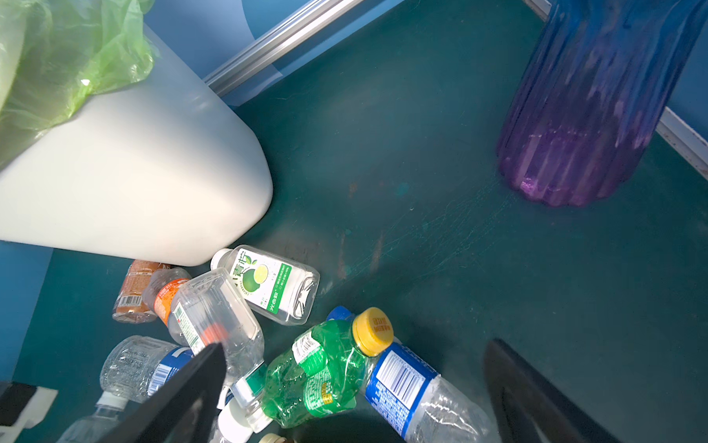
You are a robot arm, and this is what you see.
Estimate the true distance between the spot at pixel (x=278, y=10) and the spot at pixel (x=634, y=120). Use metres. 0.475
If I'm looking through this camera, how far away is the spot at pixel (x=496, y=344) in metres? 0.092
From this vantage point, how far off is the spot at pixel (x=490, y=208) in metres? 0.284
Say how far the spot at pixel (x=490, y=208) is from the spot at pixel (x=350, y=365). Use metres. 0.202
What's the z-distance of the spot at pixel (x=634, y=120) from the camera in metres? 0.163
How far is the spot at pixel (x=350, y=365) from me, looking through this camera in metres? 0.221
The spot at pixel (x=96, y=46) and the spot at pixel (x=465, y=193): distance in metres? 0.352
